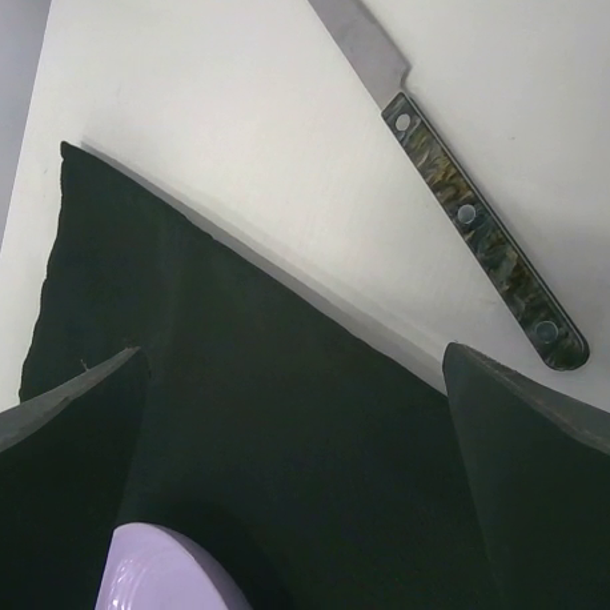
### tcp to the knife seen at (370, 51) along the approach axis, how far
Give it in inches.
5.3

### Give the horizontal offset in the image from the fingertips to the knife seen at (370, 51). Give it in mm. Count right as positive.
+31

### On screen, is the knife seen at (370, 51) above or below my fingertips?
above

